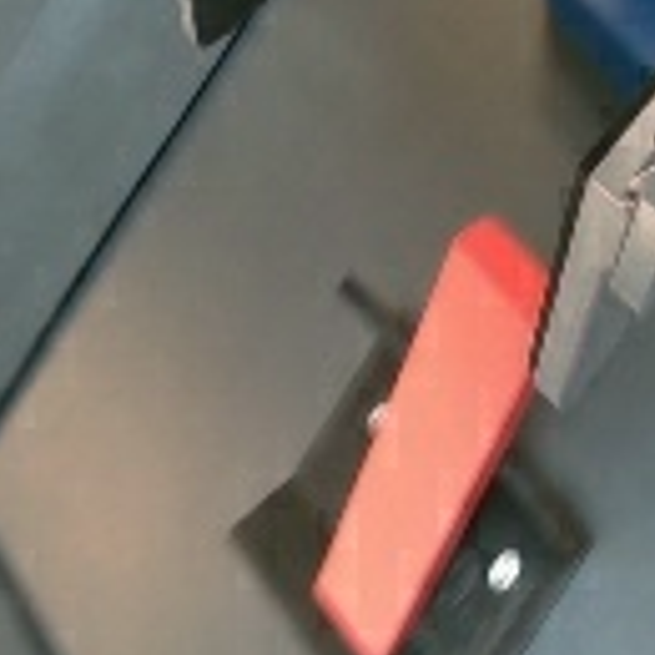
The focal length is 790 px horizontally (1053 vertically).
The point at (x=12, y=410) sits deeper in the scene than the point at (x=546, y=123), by 8.3 centimeters.
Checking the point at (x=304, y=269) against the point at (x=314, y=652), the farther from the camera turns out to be the point at (x=304, y=269).
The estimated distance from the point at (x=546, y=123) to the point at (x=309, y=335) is 13.9 centimeters.
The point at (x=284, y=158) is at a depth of 41.5 centimeters.
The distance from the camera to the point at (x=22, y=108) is 41.5 centimeters.
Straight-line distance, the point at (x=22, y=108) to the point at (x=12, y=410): 13.0 centimeters.
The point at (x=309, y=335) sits 39.7 centimeters from the camera.
